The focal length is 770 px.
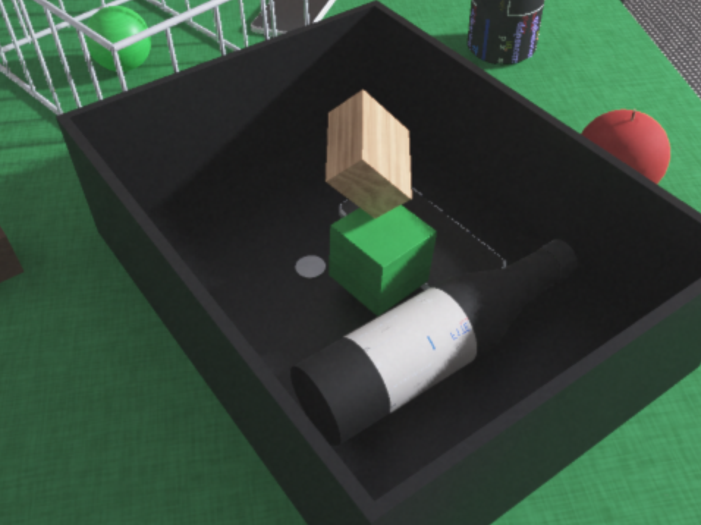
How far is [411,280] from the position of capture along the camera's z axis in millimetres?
584

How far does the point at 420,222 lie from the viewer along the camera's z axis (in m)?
0.571

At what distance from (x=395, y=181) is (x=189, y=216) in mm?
218

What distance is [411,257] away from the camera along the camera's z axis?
0.561m

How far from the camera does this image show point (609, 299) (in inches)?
23.46

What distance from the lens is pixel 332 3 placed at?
938 millimetres

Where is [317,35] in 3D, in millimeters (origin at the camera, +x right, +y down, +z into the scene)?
(-29, -197, 675)

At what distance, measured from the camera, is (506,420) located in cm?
39.0

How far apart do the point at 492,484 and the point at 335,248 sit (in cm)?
22.2

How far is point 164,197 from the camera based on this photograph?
0.681 metres

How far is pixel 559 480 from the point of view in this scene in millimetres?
495

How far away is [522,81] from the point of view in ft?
2.688

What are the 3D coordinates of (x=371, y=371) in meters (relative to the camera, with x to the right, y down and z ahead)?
(0.014, 0.070, 0.488)

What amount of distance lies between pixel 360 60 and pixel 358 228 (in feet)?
0.743

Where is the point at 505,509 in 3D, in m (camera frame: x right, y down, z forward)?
(0.097, 0.156, 0.475)
